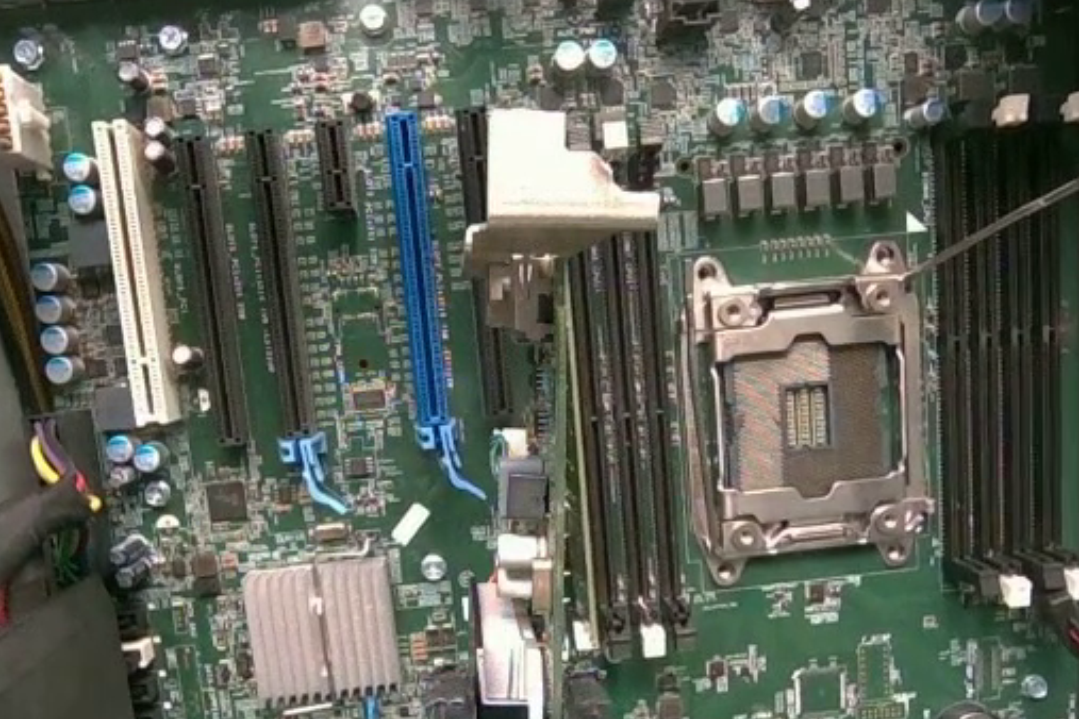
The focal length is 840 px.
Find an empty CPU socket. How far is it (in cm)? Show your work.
Pixel: (807, 413)
Edges: (796, 282), (817, 547)
Apparent size = sqrt((817 - 796)^2 + (547 - 282)^2) = 266 px
Real size ≈ 8.3 cm
Depth = focal length * real size / apparent size = 840 * 8.3 / 266 = 26.2 cm
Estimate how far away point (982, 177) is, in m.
0.253
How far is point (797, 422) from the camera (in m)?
0.261
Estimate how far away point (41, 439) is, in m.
0.228
